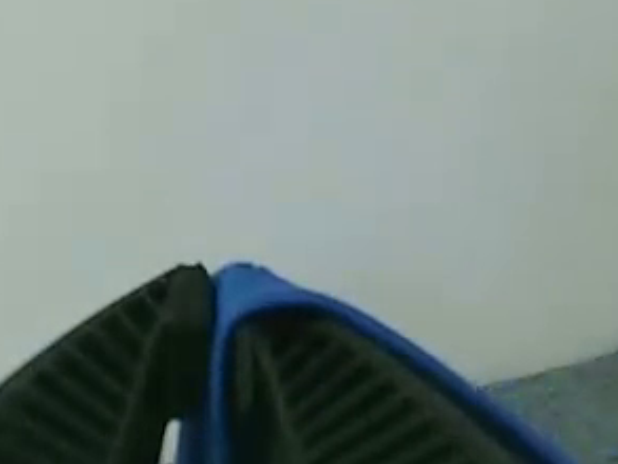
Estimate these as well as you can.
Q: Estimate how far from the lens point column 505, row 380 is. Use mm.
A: 700 millimeters
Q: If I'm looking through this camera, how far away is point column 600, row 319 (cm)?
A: 69.5 centimeters
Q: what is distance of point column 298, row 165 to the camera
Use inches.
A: 23.4 inches
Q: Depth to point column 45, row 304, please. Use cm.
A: 59.5 centimeters
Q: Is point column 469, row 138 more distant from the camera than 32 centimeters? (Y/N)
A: Y
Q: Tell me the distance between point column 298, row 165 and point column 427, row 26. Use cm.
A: 11.7 centimeters
